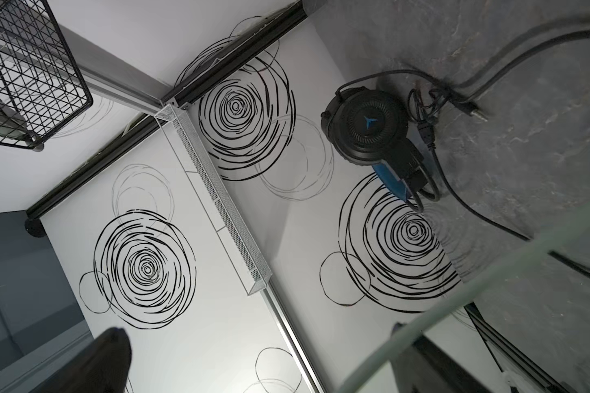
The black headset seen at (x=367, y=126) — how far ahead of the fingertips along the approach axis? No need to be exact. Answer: 30 centimeters.
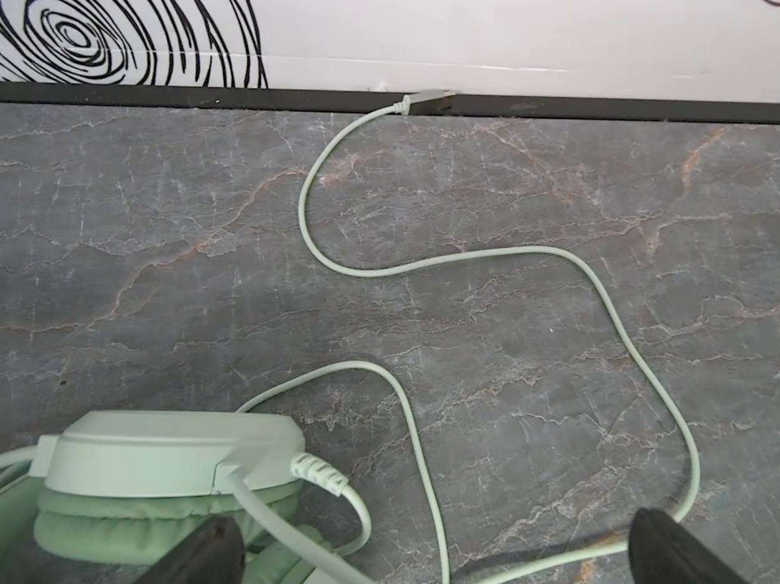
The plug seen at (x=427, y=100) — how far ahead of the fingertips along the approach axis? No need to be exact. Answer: 31 centimeters.
